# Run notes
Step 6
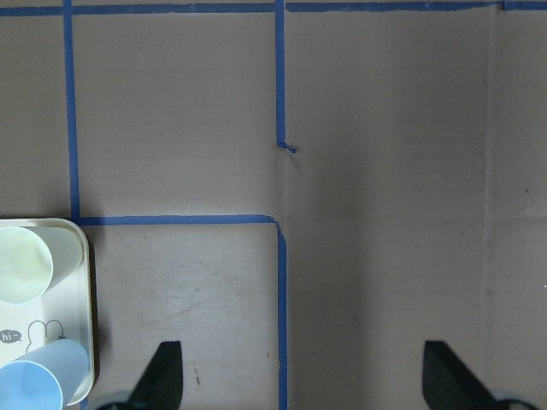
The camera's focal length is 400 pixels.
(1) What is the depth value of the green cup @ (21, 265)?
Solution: About 46.8 centimeters
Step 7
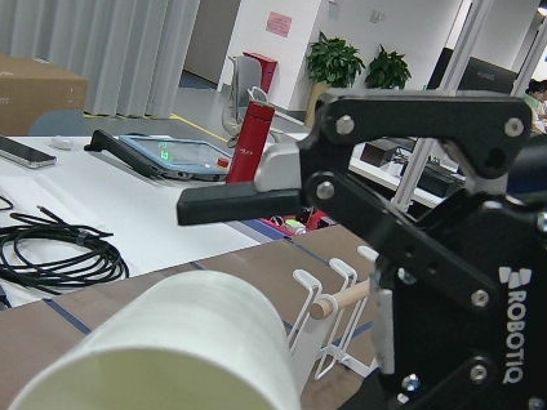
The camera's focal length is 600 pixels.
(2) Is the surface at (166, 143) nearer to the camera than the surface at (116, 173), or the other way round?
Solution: The surface at (116, 173)
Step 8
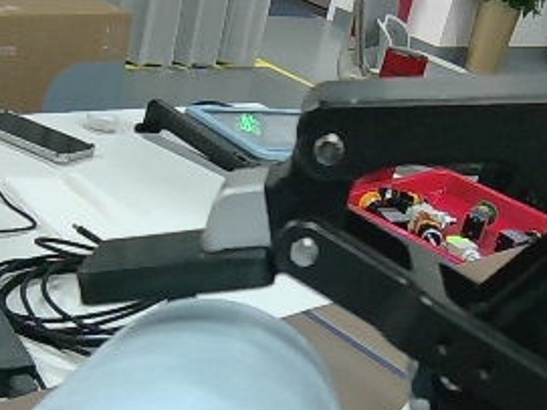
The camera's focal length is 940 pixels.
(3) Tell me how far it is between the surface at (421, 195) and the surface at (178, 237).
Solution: About 123.3 centimeters
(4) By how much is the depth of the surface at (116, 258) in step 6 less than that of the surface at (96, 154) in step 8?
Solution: 85.9 centimeters
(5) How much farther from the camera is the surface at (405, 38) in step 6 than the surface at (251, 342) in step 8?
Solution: 26.3 centimeters
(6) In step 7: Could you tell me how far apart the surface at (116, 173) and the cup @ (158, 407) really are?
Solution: About 117.4 centimeters
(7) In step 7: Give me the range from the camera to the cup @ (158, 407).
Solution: About 20.3 centimeters
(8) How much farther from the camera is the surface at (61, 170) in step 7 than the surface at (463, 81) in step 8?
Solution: 106.2 centimeters
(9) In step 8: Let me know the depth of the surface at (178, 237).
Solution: About 18.3 centimeters
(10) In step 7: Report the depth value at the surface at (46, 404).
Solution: About 16.1 centimeters
